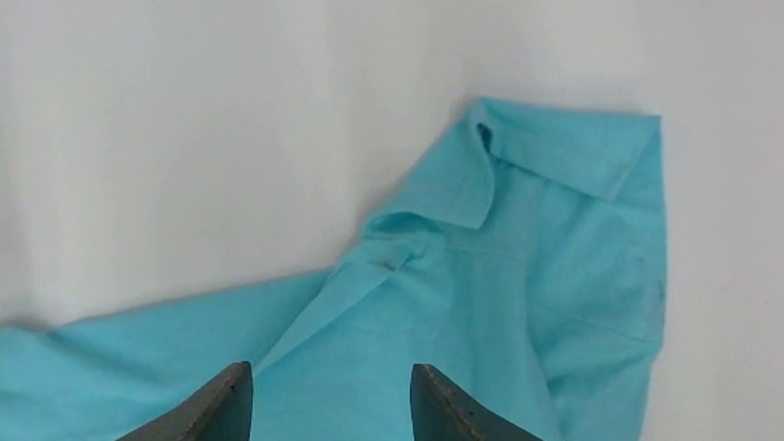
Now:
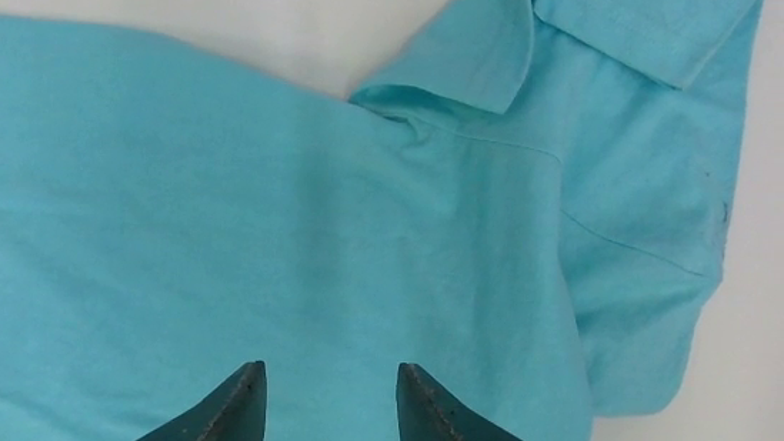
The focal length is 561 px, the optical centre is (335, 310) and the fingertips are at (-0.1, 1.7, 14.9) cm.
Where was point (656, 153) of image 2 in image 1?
[599, 248]
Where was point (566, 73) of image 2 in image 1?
[521, 195]
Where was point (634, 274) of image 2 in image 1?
[592, 344]
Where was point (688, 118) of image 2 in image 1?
[621, 220]
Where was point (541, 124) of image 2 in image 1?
[506, 235]
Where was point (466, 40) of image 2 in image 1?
[444, 177]
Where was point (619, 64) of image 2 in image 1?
[559, 185]
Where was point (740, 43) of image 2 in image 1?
[652, 162]
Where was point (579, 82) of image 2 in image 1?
[532, 200]
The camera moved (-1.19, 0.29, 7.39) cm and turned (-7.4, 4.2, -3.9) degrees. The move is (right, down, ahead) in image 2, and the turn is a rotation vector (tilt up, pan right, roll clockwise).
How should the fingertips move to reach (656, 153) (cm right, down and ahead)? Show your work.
Same point in image 1: (599, 248)
Lens distortion: small
With the camera's turn undone = (599, 248) rotated by (7.4, -4.2, 3.9) degrees = (561, 193)
Parallax in x = 561 - 656 = -95 px
Pixels from centre = 561 - 335 = 226 px
Depth = (focal length * move right - pixels from centre * move ahead) / parallax = (561 * (-1.19) - 226 * 7.39) / (-95) = (-667.59 - 1670.14) / (-95) = -2337.73 / (-95) = 24.6 cm
Right of the camera: about 14.3 cm
Down from the camera: about -7.0 cm
From the fingertips = (right, down, depth) - fingertips = (14.3, -7.0, 24.6) - (-0.1, 1.7, 14.9) = (14.4, -8.7, 9.7) cm
Would the fingertips close on that exact spot? no
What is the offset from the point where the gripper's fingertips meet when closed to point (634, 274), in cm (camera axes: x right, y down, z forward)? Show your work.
Same point in image 1: (592, 344)
Lens distortion: small
With the camera's turn undone = (592, 344) rotated by (7.4, -4.2, 3.9) degrees = (543, 287)
Parallax in x = 543 - 634 = -91 px
Pixels from centre = 543 - 335 = 208 px
Depth = (focal length * move right - pixels from centre * move ahead) / parallax = (561 * (-1.19) - 208 * 7.39) / (-91) = (-667.59 - 1537.12) / (-91) = -2204.71 / (-91) = 24.2 cm
Right of the camera: about 13.0 cm
Down from the camera: about -1.6 cm
From the fingertips = (right, down, depth) - fingertips = (13.0, -1.6, 24.2) - (-0.1, 1.7, 14.9) = (13.1, -3.3, 9.3) cm
Would the fingertips close on that exact spot? no
